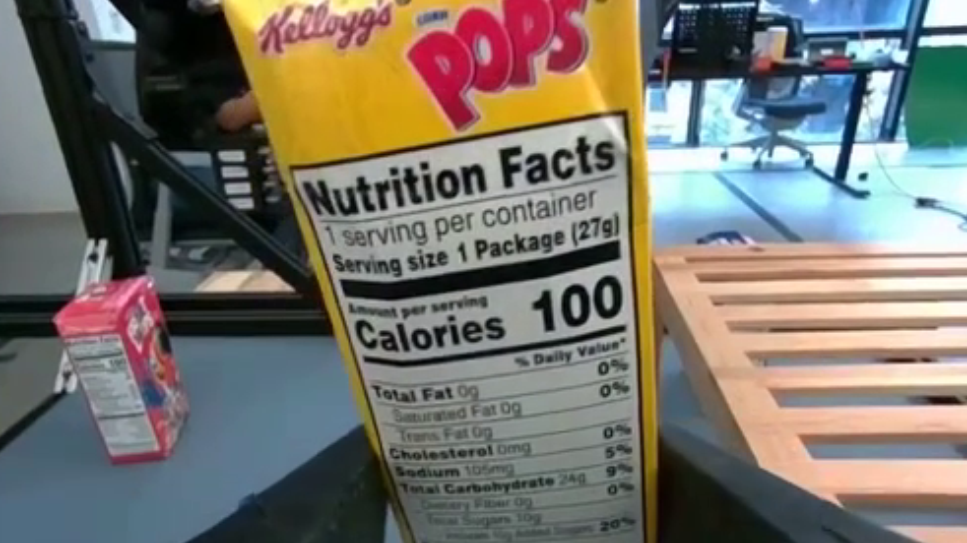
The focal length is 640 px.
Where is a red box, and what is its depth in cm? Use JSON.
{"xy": [113, 329], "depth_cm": 42.2}
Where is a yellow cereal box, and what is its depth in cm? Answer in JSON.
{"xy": [450, 105], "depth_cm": 7.2}
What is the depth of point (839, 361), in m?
0.249
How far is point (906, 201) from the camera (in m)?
3.222
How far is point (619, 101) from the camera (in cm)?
7.2
